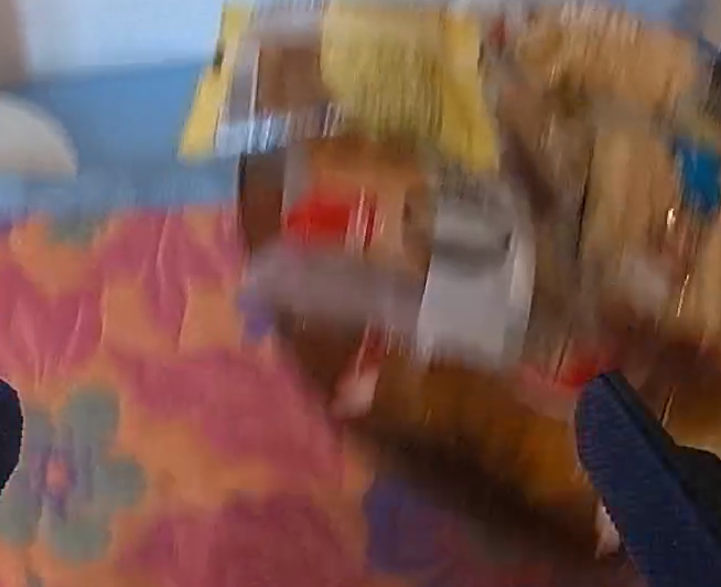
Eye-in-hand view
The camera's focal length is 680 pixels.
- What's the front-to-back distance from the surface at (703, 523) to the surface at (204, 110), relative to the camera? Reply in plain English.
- The additional distance from the camera to the surface at (204, 110), beyond the surface at (703, 523), is 12.0 centimetres.
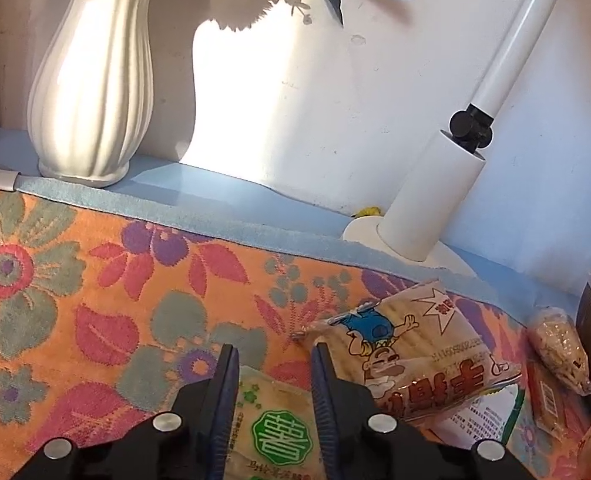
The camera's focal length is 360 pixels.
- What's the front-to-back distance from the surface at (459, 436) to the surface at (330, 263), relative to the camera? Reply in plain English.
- The additional distance from the camera to the surface at (330, 263), beyond the surface at (459, 436), is 7.1 centimetres.
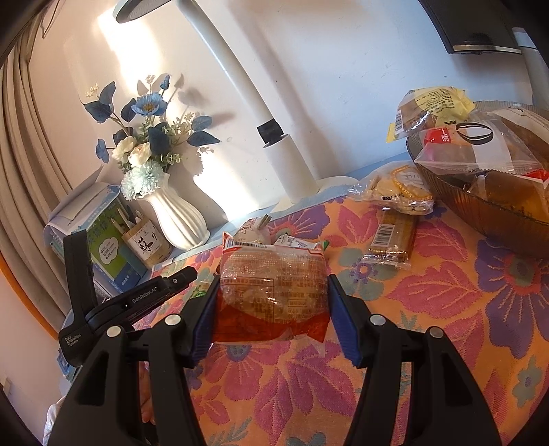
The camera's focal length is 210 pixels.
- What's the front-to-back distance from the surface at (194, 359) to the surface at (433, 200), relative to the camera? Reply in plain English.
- The additional distance from the camera to the surface at (433, 200), beyond the surface at (194, 359), is 9.2 centimetres.
